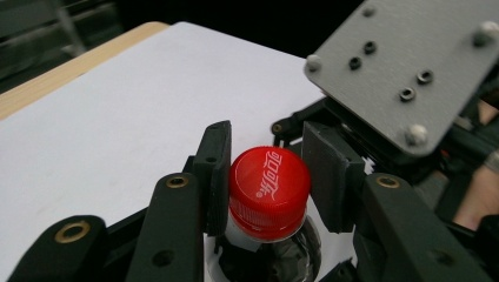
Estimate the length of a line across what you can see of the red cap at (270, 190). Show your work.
Actual span ≈ 3.6 cm
Edge pixels: (270, 146), (270, 242)
Apparent span = 242 - 146 = 96 px
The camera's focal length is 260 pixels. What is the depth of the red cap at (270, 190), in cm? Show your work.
Depth = focal length * actual span / apparent span = 260 * 3.6 / 96 = 9.8 cm
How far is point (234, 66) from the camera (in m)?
0.475
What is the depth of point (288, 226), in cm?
9.2
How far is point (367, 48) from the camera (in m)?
0.101
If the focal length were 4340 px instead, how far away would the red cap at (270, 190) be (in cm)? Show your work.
Depth = focal length * actual span / apparent span = 4340 * 3.6 / 96 = 162.8 cm
